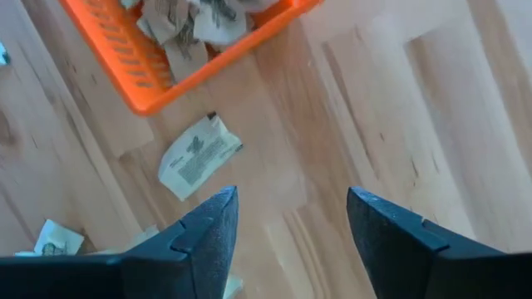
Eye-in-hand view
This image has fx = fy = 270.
To aim at the orange bin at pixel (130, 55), must I shift up or down in what my camera sees? up
Teleop check — nudging the hand 1 inch forward, would it still be short of the orange bin? (Y/N) Y
Looking at the gripper, is the orange bin off to its left or its right? left
